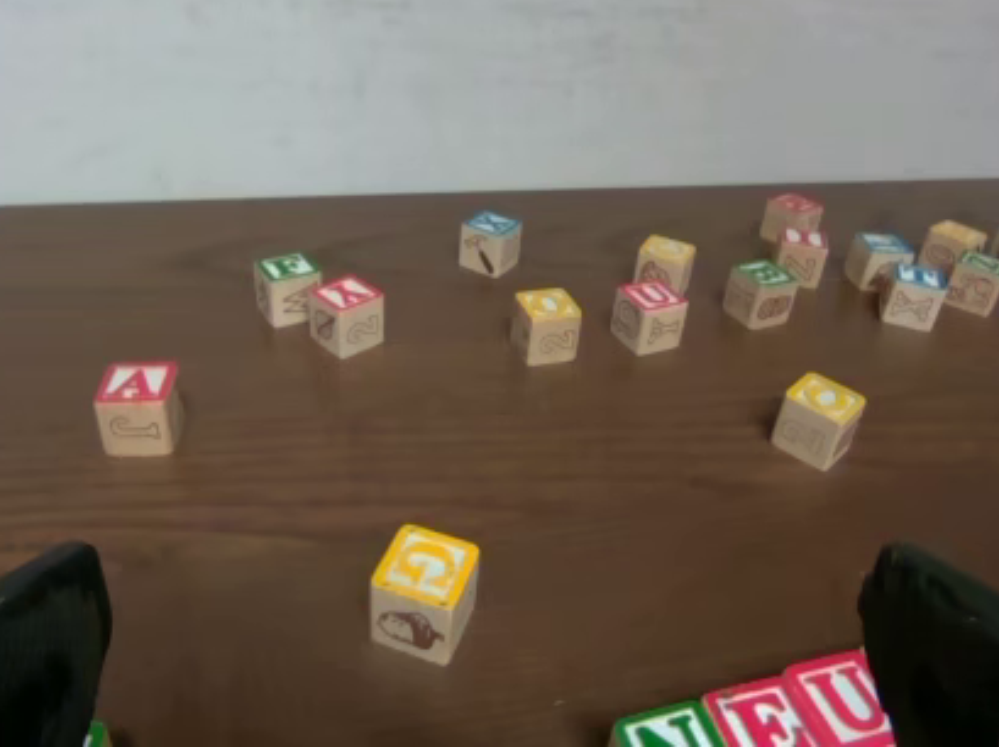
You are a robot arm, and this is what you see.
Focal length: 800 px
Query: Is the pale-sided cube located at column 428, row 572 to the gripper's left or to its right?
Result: left
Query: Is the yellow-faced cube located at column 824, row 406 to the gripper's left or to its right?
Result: right
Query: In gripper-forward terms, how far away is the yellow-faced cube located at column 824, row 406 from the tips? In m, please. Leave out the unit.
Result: 0.240
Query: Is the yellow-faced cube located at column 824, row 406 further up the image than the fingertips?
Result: yes
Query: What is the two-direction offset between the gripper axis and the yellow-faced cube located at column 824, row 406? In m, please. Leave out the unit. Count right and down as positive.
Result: (0.160, 0.130)
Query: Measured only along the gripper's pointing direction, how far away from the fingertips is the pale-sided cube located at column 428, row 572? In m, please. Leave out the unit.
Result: 0.132
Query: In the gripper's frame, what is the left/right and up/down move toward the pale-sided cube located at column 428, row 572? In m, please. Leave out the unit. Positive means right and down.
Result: (-0.017, 0.127)
